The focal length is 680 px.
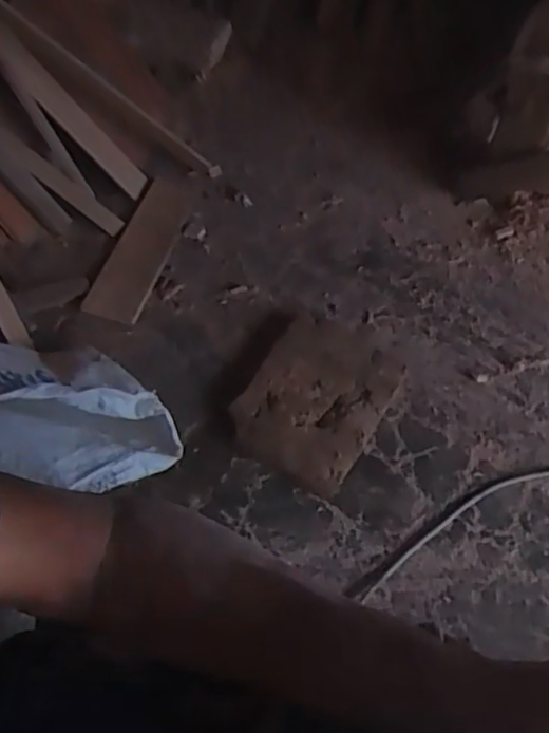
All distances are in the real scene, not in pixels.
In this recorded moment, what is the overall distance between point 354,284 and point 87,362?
0.413 meters

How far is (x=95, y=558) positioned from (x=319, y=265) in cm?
71.7

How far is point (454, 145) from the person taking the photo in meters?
1.116

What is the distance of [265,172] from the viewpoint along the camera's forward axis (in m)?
1.075

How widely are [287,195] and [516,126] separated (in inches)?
14.01

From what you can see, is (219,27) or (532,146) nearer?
(532,146)

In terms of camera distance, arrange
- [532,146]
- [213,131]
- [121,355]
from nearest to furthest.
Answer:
[121,355] → [532,146] → [213,131]

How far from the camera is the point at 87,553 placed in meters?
0.364

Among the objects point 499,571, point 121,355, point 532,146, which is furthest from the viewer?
point 532,146

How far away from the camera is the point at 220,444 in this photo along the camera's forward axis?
32.86 inches

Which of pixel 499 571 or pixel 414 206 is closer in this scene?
pixel 499 571

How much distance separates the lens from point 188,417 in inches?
33.44

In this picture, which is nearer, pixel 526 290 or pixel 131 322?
pixel 131 322

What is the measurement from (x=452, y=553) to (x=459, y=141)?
67.9cm

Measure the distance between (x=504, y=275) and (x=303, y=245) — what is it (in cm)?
31.6

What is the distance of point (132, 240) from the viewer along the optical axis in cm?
102.1

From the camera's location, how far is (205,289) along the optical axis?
98.5 cm

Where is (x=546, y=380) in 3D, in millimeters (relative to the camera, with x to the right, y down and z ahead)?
(376, 20, 937)

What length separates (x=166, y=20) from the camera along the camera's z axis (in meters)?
1.242

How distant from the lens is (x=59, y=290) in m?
0.953

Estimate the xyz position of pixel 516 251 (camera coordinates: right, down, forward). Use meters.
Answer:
(0.381, -0.180, 1.073)

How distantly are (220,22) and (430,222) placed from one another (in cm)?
54.4

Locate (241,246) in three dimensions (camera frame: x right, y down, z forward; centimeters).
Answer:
(-5.2, -18.6, 106.8)
